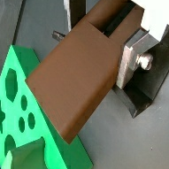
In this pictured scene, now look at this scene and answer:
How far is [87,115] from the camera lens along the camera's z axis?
0.384 feet

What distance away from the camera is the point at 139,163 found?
0.599ft

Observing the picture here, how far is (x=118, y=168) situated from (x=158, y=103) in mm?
91

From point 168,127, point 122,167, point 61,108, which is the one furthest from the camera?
point 122,167

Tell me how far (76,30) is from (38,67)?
5.6 cm

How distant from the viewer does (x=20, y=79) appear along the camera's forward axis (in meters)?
0.259

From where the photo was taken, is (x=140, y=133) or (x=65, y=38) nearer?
(x=65, y=38)

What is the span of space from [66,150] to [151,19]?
0.174m

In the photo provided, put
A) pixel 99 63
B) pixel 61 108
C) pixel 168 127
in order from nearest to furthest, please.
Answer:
pixel 61 108
pixel 99 63
pixel 168 127

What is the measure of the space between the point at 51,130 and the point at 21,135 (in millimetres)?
80

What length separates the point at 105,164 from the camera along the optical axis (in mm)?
212

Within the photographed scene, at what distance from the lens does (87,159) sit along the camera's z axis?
0.223 meters

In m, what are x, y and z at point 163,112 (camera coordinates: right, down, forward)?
(0.096, 0.026, 0.165)

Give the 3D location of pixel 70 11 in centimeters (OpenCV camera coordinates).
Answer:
(-1.6, -6.2, 15.7)

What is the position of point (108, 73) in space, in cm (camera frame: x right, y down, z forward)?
(2.2, -0.8, 12.8)

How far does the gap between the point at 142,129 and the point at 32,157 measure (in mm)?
159

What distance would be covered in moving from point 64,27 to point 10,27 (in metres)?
0.170

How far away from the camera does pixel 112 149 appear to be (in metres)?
0.205

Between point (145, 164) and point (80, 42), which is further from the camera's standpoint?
point (145, 164)

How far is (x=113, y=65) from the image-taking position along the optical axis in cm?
13.4

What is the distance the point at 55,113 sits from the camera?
0.359 ft

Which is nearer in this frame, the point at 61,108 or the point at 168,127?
the point at 61,108

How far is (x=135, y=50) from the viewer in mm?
111
